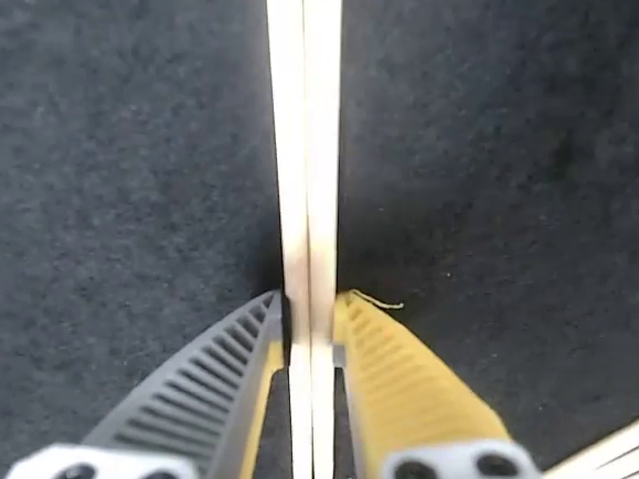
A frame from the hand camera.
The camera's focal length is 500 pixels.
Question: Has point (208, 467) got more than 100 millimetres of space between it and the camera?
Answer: no

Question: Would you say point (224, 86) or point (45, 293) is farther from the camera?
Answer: point (45, 293)

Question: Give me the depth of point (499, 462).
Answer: 77 millimetres

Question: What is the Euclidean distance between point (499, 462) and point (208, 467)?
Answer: 44 millimetres

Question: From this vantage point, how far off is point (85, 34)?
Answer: 97 millimetres

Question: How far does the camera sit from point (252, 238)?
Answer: 128 millimetres

